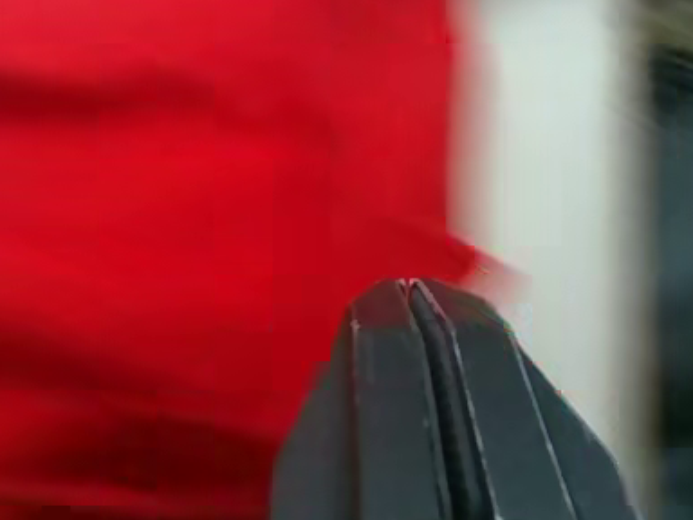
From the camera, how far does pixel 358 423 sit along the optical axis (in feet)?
0.21

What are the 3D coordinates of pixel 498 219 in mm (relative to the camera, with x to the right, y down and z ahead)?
(44, -12, 209)

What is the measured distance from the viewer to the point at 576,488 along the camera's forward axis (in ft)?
0.20

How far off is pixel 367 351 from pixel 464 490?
17 mm

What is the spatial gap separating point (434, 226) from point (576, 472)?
143 millimetres

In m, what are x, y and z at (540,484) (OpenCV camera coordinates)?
(0.016, 0.019, 0.060)

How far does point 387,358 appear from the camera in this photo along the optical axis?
7.1 centimetres

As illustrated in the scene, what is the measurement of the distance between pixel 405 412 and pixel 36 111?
0.672ft

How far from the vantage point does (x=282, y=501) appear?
63 millimetres

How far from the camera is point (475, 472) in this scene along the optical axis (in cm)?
6.1

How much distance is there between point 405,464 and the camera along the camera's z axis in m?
0.06

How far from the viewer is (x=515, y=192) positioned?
0.22 meters

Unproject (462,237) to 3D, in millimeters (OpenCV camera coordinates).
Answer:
(33, -6, 202)

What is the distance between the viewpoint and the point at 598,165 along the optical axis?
0.746ft

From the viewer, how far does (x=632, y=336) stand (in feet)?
0.63

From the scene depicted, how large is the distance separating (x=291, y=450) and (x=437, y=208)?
0.15 metres

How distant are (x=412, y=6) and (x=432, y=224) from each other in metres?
0.11
